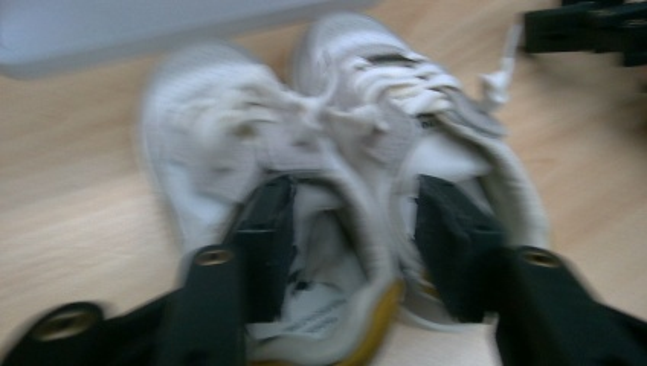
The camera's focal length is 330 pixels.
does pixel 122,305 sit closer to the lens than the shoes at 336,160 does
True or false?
False.
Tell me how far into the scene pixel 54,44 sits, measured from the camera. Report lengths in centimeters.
18.0 centimeters.
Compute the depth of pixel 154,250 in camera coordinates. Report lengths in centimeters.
15.1 centimeters.
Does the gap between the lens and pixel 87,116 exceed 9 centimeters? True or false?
True.
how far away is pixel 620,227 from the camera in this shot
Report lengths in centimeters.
17.4 centimeters.
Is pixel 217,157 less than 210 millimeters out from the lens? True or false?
True.
